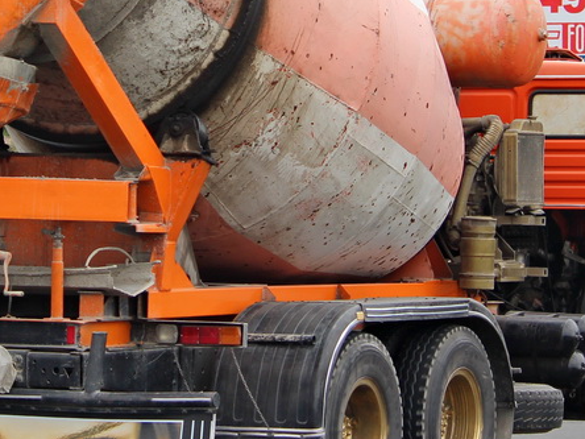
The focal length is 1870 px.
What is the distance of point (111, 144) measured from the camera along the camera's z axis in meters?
8.25

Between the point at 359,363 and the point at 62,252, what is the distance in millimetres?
1502

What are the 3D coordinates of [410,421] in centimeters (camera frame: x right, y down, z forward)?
(59, 100, 938)

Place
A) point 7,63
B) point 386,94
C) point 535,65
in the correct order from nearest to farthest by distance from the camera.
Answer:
point 7,63 < point 386,94 < point 535,65

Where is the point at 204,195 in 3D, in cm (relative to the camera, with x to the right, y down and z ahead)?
(-41, -11, 881)

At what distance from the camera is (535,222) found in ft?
36.6

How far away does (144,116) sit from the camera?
28.1ft

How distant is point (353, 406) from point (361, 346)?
38 cm

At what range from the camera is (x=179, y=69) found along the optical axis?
8523 mm

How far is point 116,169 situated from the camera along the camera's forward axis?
8519mm

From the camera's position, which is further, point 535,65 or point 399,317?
point 535,65

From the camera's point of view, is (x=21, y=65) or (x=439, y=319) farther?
(x=439, y=319)

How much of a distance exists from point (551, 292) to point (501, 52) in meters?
1.90

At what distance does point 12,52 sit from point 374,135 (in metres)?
2.16

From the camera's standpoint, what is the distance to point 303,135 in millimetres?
8921

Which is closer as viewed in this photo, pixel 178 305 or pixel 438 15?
pixel 178 305

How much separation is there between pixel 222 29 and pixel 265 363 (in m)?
1.53

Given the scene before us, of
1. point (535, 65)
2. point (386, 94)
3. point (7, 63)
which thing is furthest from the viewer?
point (535, 65)

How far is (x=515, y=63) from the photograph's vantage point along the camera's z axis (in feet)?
35.6

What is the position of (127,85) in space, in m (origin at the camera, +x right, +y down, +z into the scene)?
(-0.75, -0.61, 8.52)

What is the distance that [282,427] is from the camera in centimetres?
832

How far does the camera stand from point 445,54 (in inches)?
421

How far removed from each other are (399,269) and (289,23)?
203 cm
